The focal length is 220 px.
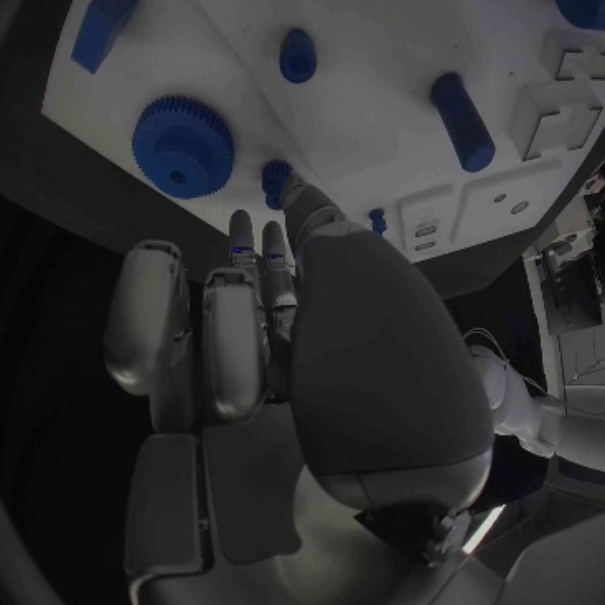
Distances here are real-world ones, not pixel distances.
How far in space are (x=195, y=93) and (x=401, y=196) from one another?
0.549 feet

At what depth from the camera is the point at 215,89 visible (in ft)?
0.277

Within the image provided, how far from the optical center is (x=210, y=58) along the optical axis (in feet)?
0.230

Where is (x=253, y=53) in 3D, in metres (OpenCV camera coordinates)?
(-0.021, -0.075, 0.062)

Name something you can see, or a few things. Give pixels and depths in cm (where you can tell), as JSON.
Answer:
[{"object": "longer cylinder", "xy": [460, 119], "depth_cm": 6.3}, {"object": "short peg", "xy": [297, 51], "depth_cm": 5.3}, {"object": "blue gear", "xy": [177, 145], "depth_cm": 9.1}, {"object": "blue block", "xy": [103, 22]}]

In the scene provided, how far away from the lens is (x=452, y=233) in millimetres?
227

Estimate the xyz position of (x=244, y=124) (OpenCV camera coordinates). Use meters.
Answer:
(-0.034, -0.079, 0.105)

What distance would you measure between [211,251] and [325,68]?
21.0 cm

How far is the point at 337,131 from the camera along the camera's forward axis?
0.323ft

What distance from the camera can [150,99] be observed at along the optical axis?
0.080m

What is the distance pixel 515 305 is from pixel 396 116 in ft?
5.334

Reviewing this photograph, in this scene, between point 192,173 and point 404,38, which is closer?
point 404,38

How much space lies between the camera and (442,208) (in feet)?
0.571

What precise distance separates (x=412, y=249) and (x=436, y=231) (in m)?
0.042

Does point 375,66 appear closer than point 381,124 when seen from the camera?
Yes

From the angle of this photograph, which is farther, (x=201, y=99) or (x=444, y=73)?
(x=201, y=99)

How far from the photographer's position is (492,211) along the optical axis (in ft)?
0.579

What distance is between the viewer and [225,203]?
167mm
